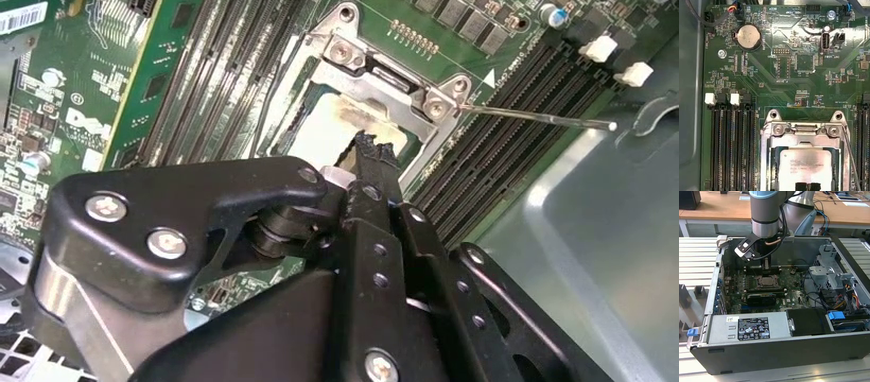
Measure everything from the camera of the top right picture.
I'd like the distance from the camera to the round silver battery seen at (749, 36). It's about 7.6 in away.
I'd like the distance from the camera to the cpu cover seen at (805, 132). It's about 7.5 in away.
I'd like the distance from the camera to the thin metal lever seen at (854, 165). It's about 7.6 in away.
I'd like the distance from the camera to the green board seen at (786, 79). It's about 7.8 in away.
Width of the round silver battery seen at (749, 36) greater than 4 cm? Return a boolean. False
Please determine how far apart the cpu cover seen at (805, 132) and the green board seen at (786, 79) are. That's roughly 1.9 in.
